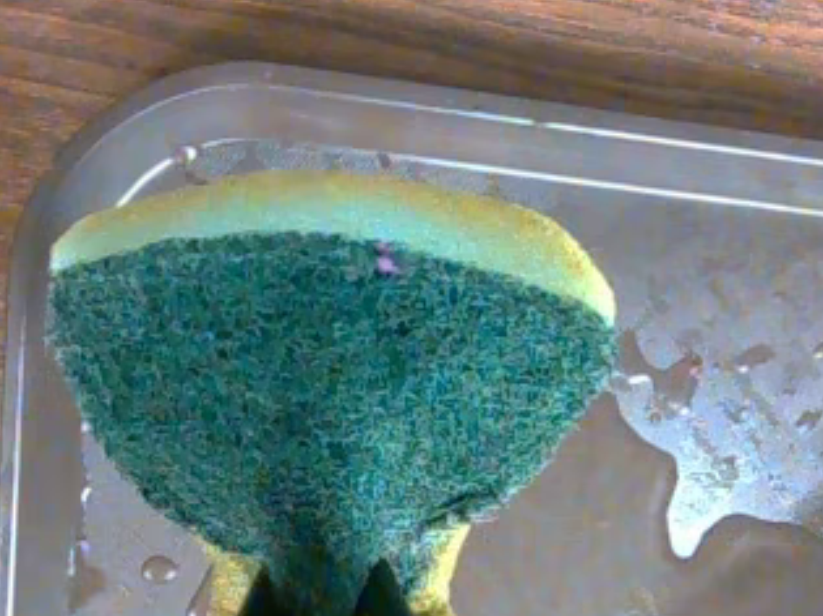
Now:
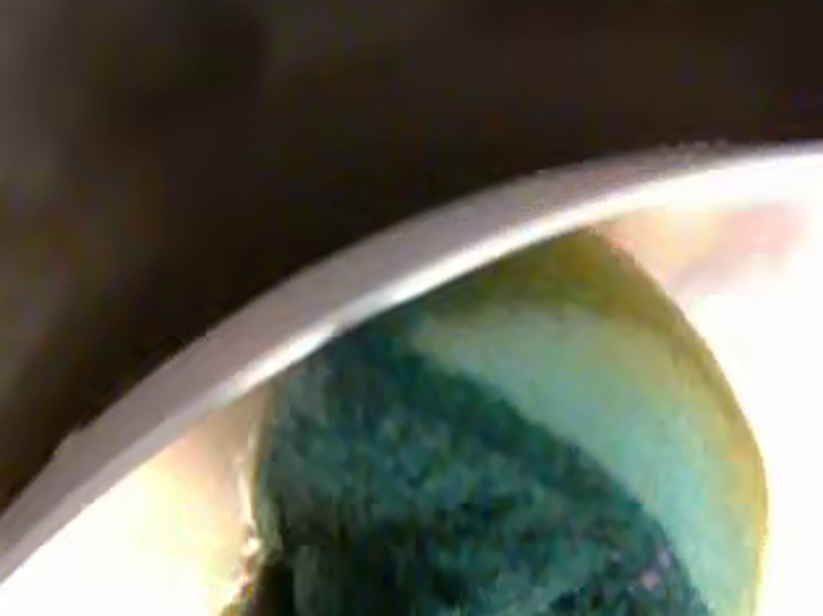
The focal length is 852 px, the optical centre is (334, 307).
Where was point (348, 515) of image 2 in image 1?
moved
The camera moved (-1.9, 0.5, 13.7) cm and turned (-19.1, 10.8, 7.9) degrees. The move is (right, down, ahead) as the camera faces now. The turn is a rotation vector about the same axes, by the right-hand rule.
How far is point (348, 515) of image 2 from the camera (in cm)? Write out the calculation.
In image 1: it moved, so can't triangulate
Depth by eye: about 8.0 cm
